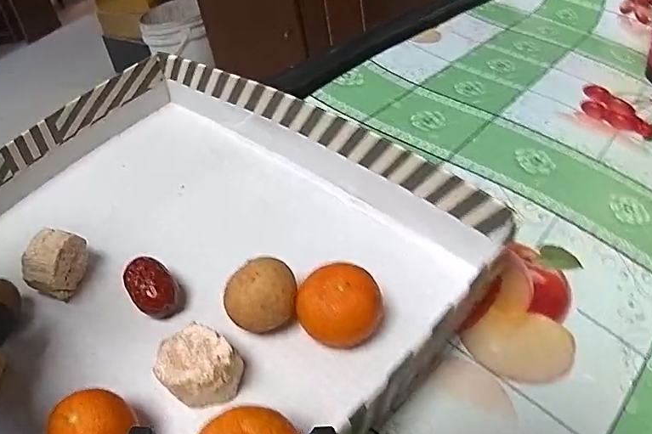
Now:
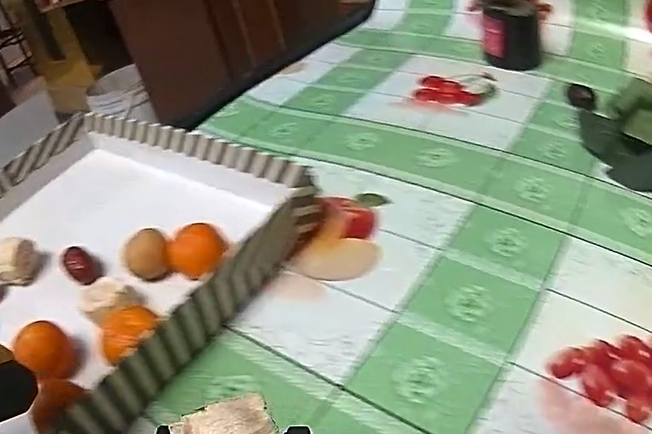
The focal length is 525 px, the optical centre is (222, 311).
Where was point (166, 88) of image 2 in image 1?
[226, 26]
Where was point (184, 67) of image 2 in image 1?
[249, 7]
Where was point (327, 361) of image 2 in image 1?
out of view
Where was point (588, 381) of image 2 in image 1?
out of view
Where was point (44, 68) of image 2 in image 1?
out of view
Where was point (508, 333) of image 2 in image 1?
out of view
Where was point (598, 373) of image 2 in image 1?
out of view
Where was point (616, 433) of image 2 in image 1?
out of view
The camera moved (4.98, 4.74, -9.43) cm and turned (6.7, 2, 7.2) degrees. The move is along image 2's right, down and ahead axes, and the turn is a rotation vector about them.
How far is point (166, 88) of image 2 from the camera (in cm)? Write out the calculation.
Same point in image 1: (226, 26)
Lens distortion: too large to triangulate
Estimated depth ≈ 163.6 cm
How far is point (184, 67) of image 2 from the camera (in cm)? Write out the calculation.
Same point in image 1: (249, 7)
Lens distortion: too large to triangulate
Estimated depth ≈ 151.0 cm
